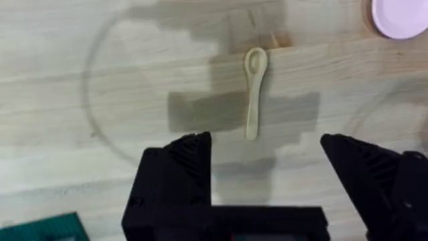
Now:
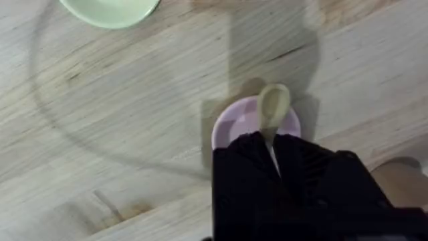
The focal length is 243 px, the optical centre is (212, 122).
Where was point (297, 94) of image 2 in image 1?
out of view
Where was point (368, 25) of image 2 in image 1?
out of view
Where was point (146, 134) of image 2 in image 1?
out of view
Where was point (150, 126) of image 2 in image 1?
out of view
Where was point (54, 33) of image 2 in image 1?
out of view
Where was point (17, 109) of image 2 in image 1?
out of view
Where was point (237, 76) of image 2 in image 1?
out of view
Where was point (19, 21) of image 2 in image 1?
out of view
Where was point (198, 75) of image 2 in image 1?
out of view
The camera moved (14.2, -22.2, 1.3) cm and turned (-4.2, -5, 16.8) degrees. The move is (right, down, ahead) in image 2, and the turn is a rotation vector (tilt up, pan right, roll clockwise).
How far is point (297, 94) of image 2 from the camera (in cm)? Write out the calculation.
Same point in image 1: out of view, so can't triangulate
Depth ≈ 21.5 cm
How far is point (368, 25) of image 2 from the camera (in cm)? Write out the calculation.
Same point in image 1: out of view, so can't triangulate
Depth ≈ 19.8 cm
